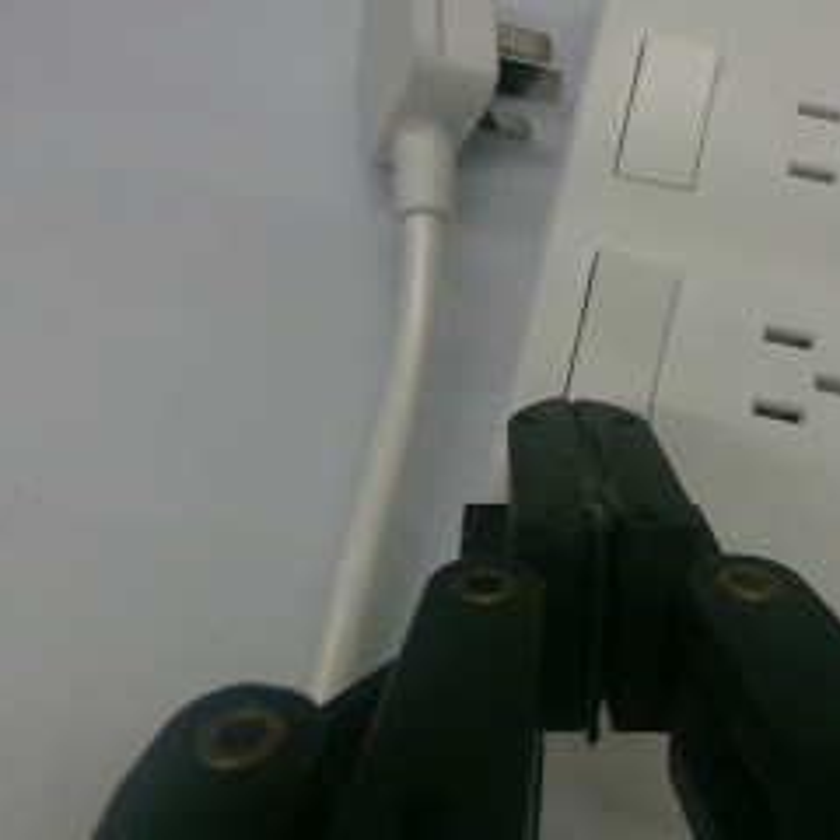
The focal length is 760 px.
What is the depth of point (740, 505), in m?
0.116
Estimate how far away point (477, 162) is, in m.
0.162
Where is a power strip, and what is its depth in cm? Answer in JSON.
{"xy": [827, 316], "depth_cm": 12.4}
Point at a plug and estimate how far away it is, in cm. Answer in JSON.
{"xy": [439, 57], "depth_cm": 12.9}
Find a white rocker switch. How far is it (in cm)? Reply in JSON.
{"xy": [621, 334], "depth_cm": 12.3}
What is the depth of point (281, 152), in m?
0.164
